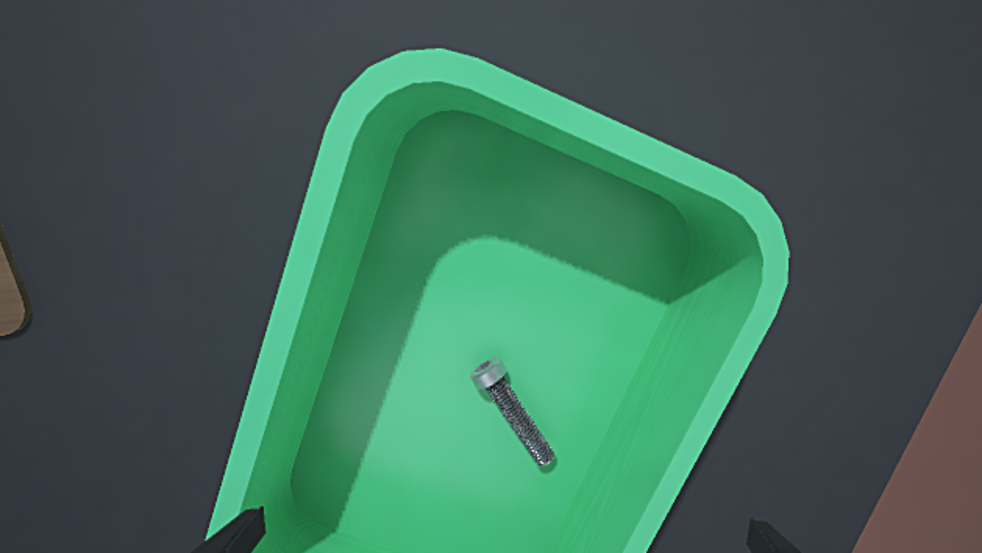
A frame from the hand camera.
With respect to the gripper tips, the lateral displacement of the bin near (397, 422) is 4.2 cm to the left.
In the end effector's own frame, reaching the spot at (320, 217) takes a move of 4.3 cm to the left, 6.5 cm up and 2.3 cm forward.
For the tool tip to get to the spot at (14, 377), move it 17.4 cm to the left, 0.9 cm up and 7.4 cm forward.
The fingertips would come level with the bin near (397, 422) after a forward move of 7.6 cm.
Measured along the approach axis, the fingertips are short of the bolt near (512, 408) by 6.8 cm.
